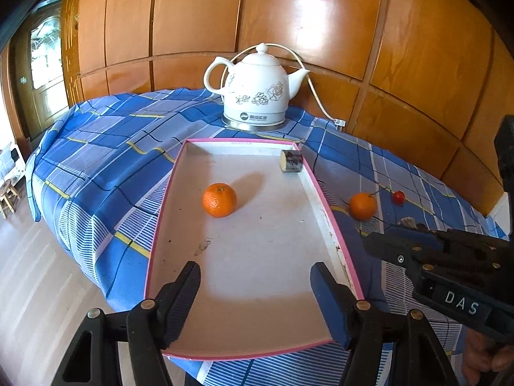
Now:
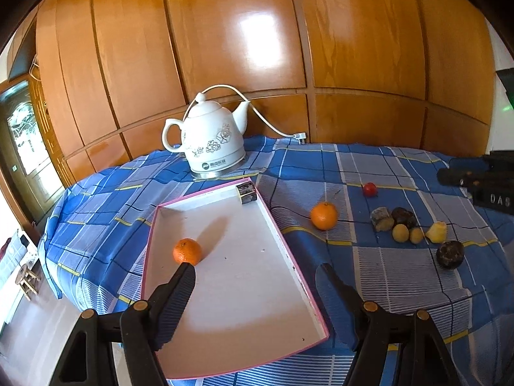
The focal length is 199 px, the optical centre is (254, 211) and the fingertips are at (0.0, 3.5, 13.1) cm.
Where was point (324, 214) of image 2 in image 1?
[364, 204]
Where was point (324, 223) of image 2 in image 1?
[362, 213]
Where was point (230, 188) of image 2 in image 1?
[270, 146]
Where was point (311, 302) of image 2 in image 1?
[353, 286]
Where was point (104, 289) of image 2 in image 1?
[98, 220]
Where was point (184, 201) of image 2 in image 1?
[216, 143]
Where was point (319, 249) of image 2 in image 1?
[354, 236]
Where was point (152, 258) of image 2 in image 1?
[171, 196]
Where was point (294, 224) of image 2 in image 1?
[335, 204]
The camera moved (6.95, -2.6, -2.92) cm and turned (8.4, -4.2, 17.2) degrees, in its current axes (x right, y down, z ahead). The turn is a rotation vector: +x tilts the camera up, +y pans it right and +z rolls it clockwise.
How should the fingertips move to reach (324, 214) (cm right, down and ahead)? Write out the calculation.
In image 1: (364, 204)
Lens distortion: too large to triangulate
Depth ≈ 26.3 cm
Right of the camera ≈ 9.6 cm
Down from the camera ≈ 0.3 cm
Offset = (right, down, depth) - fingertips = (9.6, 0.3, 26.3) - (0.0, 3.5, 13.1) = (9.6, -3.2, 13.2) cm
Would the fingertips close on that exact spot? no
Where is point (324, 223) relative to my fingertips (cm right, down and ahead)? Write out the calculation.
In image 1: (362, 213)
Lens distortion: too large to triangulate
Depth ≈ 26.4 cm
Right of the camera ≈ 9.6 cm
Down from the camera ≈ 1.7 cm
Offset = (right, down, depth) - fingertips = (9.6, 1.7, 26.4) - (0.0, 3.5, 13.1) = (9.6, -1.8, 13.3) cm
Would the fingertips close on that exact spot? no
